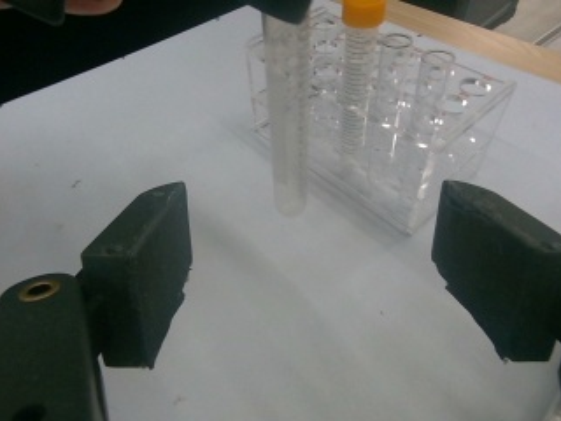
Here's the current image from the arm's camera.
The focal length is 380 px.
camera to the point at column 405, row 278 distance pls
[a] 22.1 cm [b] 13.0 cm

[a] 22.1 cm

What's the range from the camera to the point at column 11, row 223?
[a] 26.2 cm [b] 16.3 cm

[a] 26.2 cm

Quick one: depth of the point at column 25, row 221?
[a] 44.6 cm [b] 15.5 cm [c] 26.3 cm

[c] 26.3 cm

